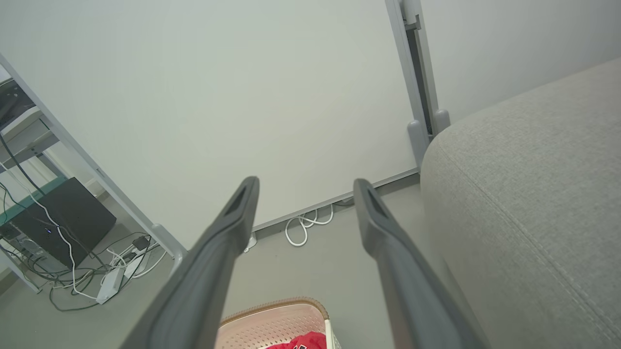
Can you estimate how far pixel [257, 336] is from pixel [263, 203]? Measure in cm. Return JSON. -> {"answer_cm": 39.6}
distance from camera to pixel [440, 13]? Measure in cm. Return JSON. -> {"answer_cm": 54.4}
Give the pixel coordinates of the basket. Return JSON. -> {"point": [274, 322]}
